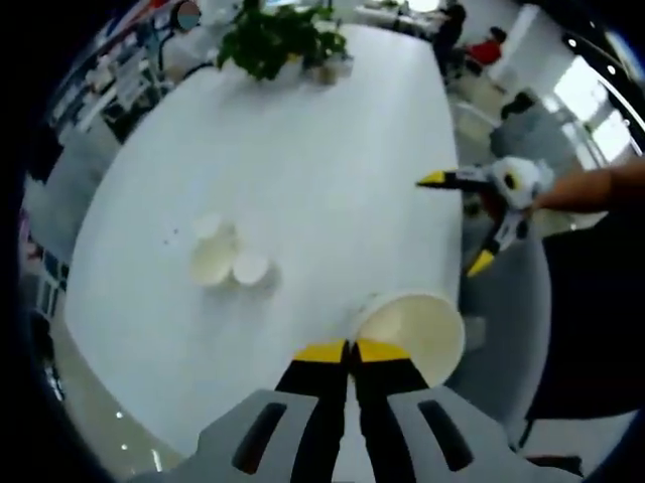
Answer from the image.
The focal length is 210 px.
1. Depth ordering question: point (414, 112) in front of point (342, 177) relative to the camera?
no
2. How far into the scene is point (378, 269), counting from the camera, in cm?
approximately 37.6 centimetres
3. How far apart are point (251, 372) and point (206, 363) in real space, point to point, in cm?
approximately 9.2 centimetres
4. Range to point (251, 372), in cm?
approximately 29.3 centimetres
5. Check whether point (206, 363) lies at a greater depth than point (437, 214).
no
